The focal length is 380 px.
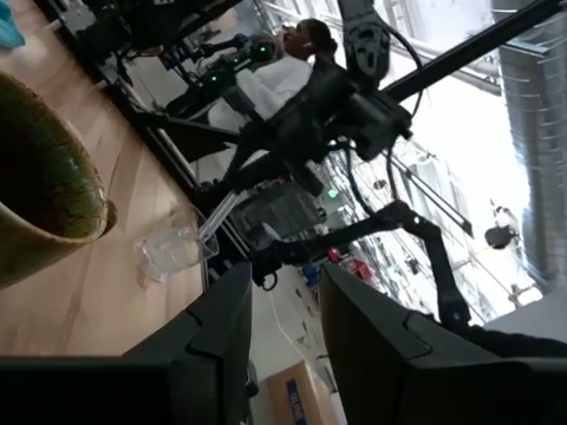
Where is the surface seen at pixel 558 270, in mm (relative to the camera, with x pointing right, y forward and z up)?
(2443, 3558, -522)

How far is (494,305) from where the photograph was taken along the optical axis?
4339mm

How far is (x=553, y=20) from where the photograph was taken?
2.381m

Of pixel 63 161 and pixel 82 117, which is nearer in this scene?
pixel 63 161

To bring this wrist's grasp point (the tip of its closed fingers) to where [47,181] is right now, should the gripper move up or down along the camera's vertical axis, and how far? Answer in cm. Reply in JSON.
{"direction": "up", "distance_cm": 3.9}

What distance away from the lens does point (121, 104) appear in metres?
0.709

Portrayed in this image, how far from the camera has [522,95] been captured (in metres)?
2.792

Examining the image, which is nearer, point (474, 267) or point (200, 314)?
point (200, 314)

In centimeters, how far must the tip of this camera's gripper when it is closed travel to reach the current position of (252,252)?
87.3

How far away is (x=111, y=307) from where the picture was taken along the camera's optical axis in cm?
37.2

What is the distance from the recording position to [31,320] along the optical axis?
0.270 m

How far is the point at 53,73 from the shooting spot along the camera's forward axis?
0.526 metres

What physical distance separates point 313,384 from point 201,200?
3.283m

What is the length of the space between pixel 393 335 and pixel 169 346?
3.8 centimetres

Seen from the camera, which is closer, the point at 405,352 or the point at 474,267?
the point at 405,352

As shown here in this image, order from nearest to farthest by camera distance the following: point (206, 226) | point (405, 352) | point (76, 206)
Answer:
point (405, 352) < point (76, 206) < point (206, 226)

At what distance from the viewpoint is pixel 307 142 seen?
1.717 feet

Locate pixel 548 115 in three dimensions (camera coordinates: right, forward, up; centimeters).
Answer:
(183.7, 277.4, 67.7)

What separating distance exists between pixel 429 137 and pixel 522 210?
1.593 meters

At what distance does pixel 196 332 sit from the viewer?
2.57 inches

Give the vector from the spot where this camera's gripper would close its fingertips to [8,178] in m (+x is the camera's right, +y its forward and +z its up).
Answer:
(-0.170, 0.111, 0.041)

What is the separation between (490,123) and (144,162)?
3802mm

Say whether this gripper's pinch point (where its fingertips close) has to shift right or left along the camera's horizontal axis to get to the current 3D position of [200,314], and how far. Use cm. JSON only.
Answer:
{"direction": "left", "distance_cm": 1.8}

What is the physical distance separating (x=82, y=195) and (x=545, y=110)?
3.269 metres

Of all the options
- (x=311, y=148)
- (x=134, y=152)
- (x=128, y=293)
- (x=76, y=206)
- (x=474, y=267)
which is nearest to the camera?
(x=76, y=206)

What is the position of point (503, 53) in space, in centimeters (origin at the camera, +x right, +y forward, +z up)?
(152.9, 276.4, 110.7)

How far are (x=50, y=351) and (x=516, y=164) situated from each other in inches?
142.86
